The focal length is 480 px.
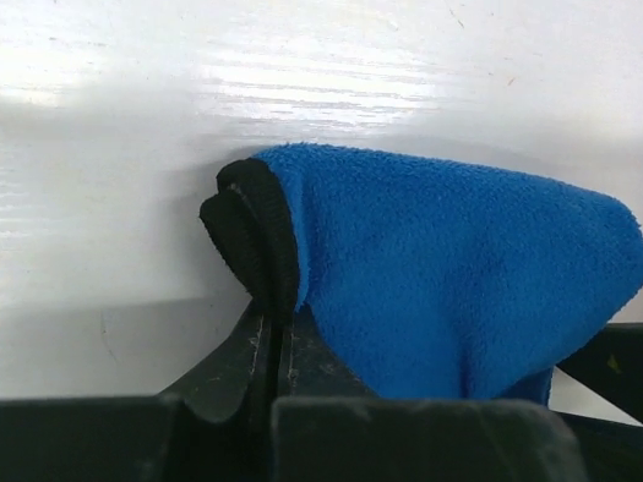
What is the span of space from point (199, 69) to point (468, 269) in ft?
0.328

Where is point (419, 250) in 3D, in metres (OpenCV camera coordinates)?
(0.030, 0.003, 0.147)

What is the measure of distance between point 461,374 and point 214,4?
13.7cm

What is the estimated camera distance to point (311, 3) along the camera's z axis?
0.137m

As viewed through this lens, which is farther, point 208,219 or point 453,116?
point 453,116

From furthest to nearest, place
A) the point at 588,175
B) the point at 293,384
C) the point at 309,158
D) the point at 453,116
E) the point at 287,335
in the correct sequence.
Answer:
1. the point at 588,175
2. the point at 453,116
3. the point at 309,158
4. the point at 287,335
5. the point at 293,384

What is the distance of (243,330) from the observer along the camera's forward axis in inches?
4.38

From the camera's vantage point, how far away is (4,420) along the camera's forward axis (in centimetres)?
3.1

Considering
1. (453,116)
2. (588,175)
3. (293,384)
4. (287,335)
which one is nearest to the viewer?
(293,384)

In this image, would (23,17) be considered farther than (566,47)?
No

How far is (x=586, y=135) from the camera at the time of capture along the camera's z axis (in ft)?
0.632

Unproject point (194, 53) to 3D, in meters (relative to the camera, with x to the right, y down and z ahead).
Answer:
(-0.034, -0.050, 0.127)

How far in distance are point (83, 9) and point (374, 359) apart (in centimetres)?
12.5

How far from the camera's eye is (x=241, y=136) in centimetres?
13.7

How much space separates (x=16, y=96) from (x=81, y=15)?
0.082 ft

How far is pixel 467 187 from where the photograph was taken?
5.90 inches

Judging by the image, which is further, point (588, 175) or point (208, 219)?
point (588, 175)

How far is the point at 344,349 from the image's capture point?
0.146 metres

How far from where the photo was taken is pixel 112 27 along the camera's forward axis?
118 mm

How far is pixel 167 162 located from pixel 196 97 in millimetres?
19

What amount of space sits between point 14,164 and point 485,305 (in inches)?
5.54

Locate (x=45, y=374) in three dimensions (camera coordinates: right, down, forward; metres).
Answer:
(-0.076, 0.037, 0.127)

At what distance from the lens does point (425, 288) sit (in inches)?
5.93
